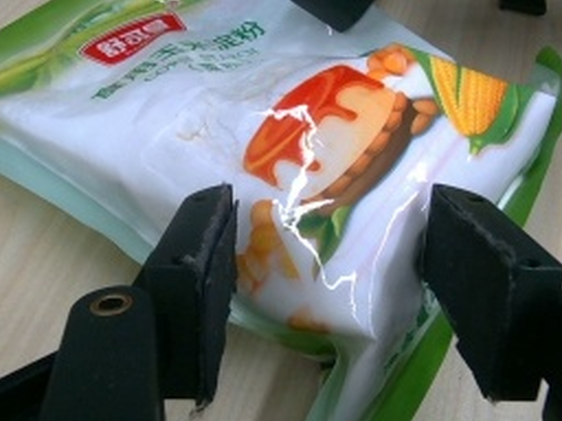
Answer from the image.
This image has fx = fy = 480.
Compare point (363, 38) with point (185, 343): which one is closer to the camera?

Looks like point (185, 343).

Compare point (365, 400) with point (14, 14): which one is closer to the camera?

Looks like point (365, 400).

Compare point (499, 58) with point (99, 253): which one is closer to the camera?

Looks like point (99, 253).

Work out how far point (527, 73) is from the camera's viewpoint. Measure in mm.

It's 198 mm away.

